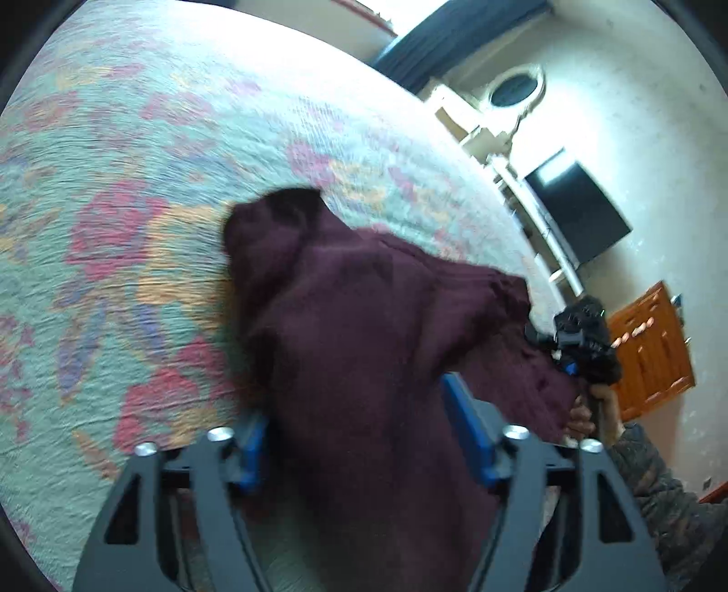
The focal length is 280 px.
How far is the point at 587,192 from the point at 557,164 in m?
0.327

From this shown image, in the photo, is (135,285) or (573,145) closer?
(135,285)

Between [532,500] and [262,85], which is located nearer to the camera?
[532,500]

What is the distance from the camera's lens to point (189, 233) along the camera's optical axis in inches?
3.88

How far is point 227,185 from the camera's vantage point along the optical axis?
12.4cm

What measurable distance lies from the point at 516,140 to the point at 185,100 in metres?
2.564

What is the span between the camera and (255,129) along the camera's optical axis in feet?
0.544

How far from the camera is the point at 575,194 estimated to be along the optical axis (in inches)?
53.34

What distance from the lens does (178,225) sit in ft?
0.316

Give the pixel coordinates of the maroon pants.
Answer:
[364,328]

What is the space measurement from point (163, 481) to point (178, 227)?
9.8 centimetres

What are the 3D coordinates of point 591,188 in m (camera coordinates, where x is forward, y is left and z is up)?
(1.264, -1.472, 0.781)

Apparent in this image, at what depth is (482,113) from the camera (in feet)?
6.523

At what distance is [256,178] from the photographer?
0.141m

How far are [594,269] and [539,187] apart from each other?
690mm

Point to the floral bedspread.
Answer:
(137, 205)

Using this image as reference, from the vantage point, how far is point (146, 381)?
0.065 meters

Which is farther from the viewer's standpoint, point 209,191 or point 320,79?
point 320,79

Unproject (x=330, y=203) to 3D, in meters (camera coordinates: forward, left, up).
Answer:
(0.173, 0.025, 0.068)
